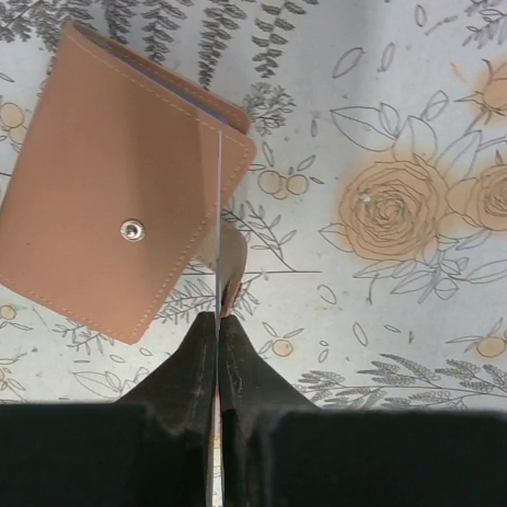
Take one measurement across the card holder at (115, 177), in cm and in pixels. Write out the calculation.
Physical span: about 7.5 cm
Opposite edges: (24, 145), (206, 236)
Span in the image = sqrt((206 - 24)^2 + (236 - 145)^2) = 203 px
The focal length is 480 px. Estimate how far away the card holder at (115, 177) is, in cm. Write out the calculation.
Distance = focal length * physical span / span in the image = 480 * 7.5 / 203 = 17.7 cm
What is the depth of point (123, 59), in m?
0.157
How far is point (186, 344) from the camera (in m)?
0.114
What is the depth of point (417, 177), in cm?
17.6
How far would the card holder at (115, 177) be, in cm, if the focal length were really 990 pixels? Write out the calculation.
Distance = focal length * physical span / span in the image = 990 * 7.5 / 203 = 36.6 cm
